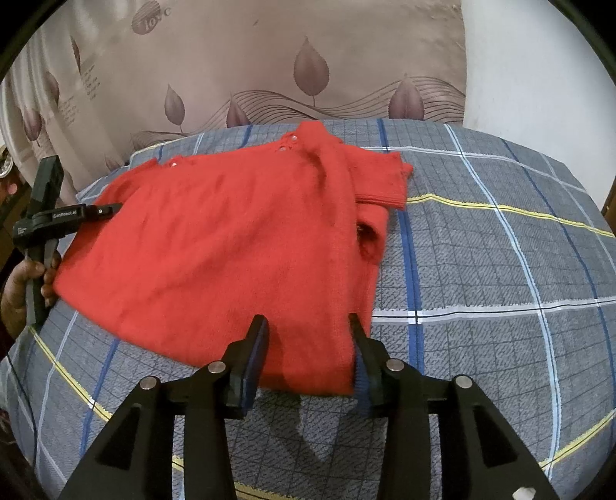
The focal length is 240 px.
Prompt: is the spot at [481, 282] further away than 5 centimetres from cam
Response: yep

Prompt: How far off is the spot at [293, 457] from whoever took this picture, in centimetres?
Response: Looks like 8.4 centimetres.

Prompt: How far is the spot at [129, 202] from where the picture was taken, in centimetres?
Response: 22.0 centimetres or so.

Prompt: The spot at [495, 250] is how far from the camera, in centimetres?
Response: Close to 14.1 centimetres.

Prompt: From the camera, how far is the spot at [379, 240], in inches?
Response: About 5.4 inches from the camera.

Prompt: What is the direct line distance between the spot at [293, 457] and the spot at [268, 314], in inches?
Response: Looks like 3.1 inches.

